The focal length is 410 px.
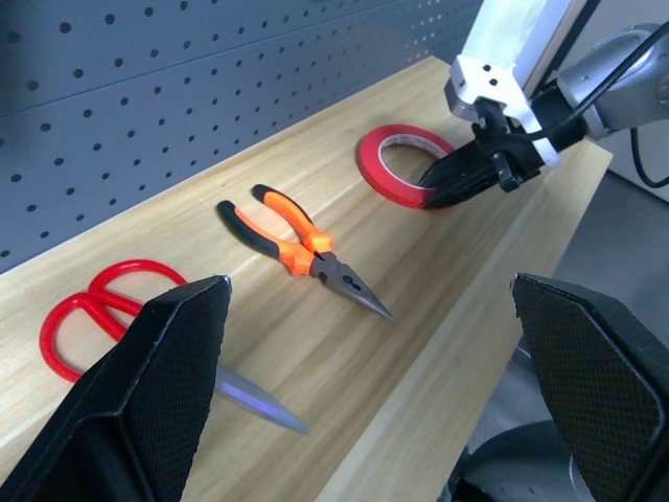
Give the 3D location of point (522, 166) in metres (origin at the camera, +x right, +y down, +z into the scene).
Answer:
(0.151, -0.069, 0.323)

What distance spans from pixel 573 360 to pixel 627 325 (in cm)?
1.2

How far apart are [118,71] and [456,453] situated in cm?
30.6

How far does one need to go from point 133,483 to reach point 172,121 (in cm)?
28.3

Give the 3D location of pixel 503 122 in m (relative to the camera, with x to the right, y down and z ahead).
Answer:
(0.130, -0.099, 0.307)

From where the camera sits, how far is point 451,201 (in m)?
0.370

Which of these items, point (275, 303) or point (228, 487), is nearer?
point (228, 487)

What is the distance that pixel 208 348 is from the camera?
8.9cm

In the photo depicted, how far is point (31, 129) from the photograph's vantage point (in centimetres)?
22.4

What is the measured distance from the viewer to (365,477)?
0.228 metres

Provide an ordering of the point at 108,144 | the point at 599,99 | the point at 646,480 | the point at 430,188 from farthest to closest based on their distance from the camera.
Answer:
the point at 430,188 > the point at 599,99 > the point at 108,144 > the point at 646,480

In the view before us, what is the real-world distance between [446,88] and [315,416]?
0.272m

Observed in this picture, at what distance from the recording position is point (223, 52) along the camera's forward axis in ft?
0.965

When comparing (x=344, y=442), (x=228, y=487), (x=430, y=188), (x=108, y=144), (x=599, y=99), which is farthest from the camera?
(x=430, y=188)

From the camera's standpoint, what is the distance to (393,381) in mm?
267

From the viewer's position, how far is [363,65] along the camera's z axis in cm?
45.9

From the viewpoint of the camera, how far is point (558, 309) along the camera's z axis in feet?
0.274

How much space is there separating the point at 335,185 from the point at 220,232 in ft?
0.383

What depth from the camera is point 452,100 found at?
0.328 m

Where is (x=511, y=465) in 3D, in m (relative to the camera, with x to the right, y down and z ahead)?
(0.187, 0.222, 0.422)

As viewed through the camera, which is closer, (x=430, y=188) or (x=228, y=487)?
(x=228, y=487)

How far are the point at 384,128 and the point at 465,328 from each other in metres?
0.237

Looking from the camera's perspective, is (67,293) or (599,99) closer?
(67,293)
